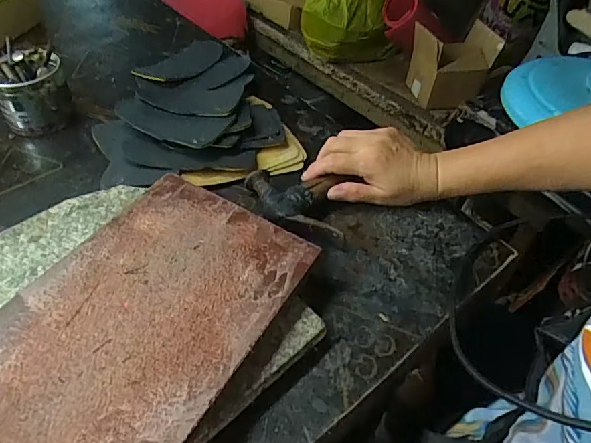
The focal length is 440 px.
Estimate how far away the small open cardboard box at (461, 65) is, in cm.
104.1
